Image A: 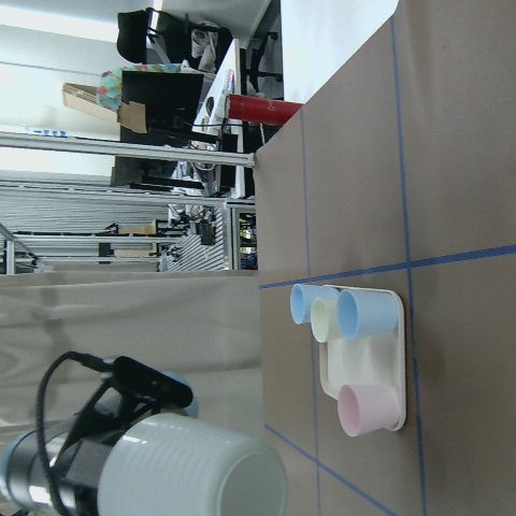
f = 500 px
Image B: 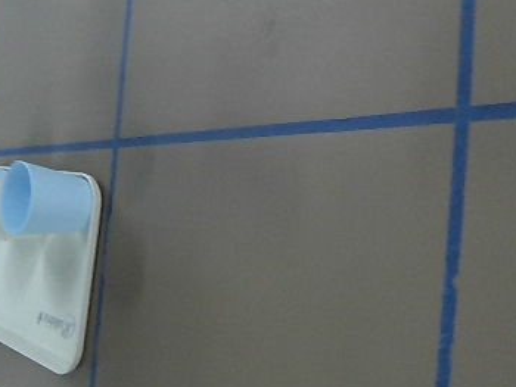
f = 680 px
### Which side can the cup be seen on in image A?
right

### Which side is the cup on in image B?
left

